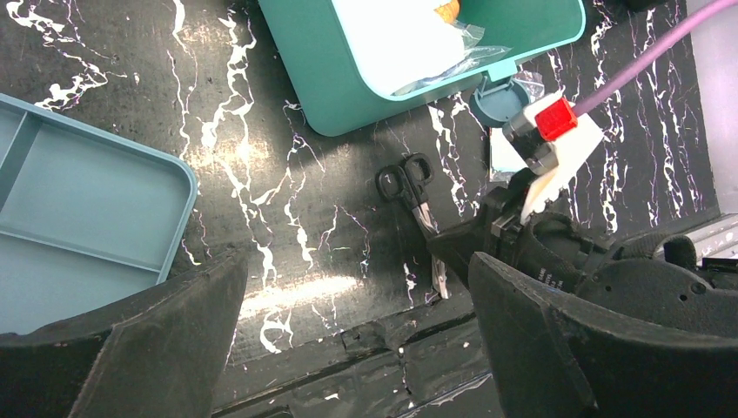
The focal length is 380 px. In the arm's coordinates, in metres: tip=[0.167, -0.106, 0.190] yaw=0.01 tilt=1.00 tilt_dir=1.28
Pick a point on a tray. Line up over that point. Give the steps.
Tray: pixel (98, 193)
Spot straight below the gripper: (266, 244)
Error right in the image ≈ -0.119 m
Error up in the image ≈ 0.036 m
Image right, in the arm's axes = (cos(yaw), sin(yaw)) = (cos(0.01), sin(0.01)) = (1.000, 0.010)
Image up, in the arm's axes = (-sin(yaw), cos(yaw)) = (-0.010, 1.000)
Move = error right × image right + error up × image up = -0.119 × (1.000, 0.010) + 0.036 × (-0.010, 1.000) = (-0.119, 0.035) m
New position = tip + move = (0.167, -0.106) + (-0.119, 0.035) = (0.048, -0.071) m
Length of the move = √((-0.119)² + 0.035²) = 0.124 m
Lined up to begin with (within 0.02 m)? 0.124 ≥ 0.02, so no
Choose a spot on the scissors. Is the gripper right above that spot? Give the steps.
Scissors: pixel (403, 178)
Spot straight below the gripper: (266, 244)
Error right in the image ≈ 0.127 m
Error up in the image ≈ 0.063 m
Image right, in the arm's axes = (cos(yaw), sin(yaw)) = (cos(0.01), sin(0.01)) = (1.000, 0.010)
Image up, in the arm's axes = (-sin(yaw), cos(yaw)) = (-0.010, 1.000)
Move = error right × image right + error up × image up = 0.127 × (1.000, 0.010) + 0.063 × (-0.010, 1.000) = (0.126, 0.064) m
New position = tip + move = (0.167, -0.106) + (0.126, 0.064) = (0.293, -0.042) m
Length of the move = √(0.126² + 0.064²) = 0.141 m
Lined up (within 0.02 m)? 0.141 ≥ 0.02, so no
